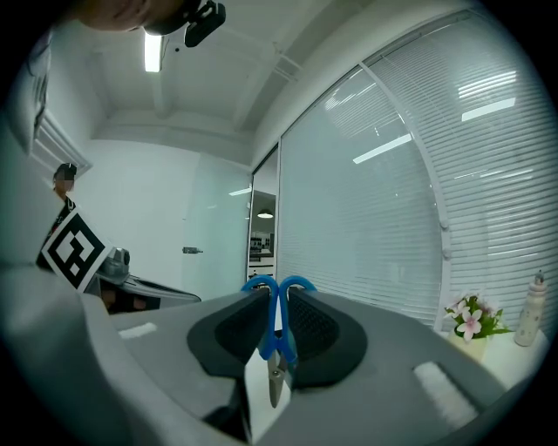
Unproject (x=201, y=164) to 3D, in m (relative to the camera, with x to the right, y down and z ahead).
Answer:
(-1.221, -0.899, 1.803)

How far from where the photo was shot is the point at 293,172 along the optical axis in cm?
120.5

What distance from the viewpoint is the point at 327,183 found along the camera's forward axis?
837 millimetres

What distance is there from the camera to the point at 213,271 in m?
1.715

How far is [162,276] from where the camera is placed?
4.325 feet

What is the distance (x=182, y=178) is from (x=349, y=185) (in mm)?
2203

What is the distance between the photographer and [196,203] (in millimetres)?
1711

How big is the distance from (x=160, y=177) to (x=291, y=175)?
76.99 inches

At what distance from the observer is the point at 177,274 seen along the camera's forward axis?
56.32 inches

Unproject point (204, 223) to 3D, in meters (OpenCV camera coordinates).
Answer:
(-1.078, 0.032, 1.743)

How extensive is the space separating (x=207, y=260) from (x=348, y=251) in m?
1.779

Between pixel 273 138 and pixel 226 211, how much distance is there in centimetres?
128.9

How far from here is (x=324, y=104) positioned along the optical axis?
90.1 centimetres

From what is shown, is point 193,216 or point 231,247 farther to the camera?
point 231,247

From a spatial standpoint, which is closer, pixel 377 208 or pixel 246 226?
pixel 377 208

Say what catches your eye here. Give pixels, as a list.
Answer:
- scissors [272, 320]

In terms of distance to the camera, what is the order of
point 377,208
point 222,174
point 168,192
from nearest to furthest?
point 377,208, point 168,192, point 222,174

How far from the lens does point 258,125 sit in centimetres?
250.9
